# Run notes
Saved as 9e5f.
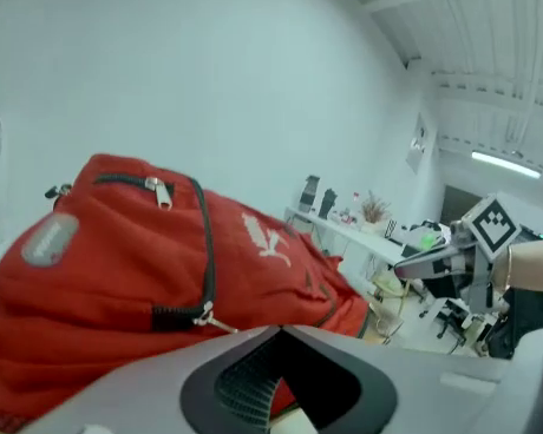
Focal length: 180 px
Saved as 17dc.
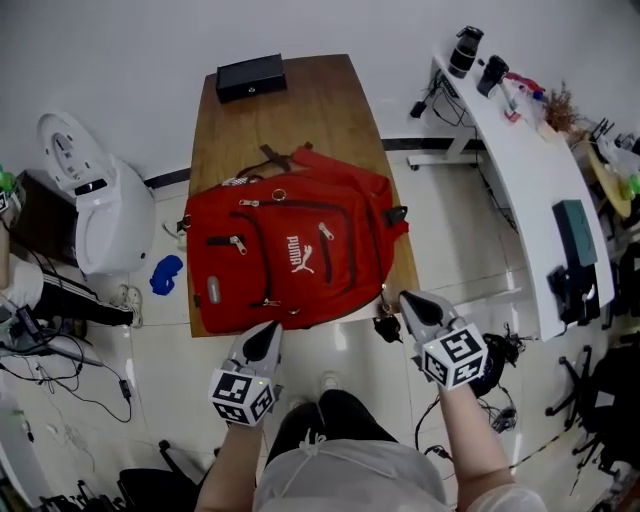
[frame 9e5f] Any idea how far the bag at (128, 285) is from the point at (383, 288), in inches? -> 88.6 in
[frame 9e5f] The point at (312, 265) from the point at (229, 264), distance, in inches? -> 6.8 in
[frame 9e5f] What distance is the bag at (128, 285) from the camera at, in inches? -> 3.3 in
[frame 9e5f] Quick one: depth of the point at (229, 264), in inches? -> 6.6 in
